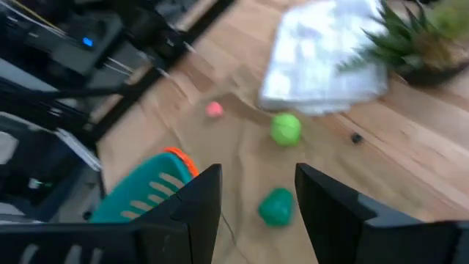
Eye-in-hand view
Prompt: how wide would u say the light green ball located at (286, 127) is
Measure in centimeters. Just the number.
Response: 4.8

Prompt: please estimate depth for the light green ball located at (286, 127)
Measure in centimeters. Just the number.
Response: 37.7

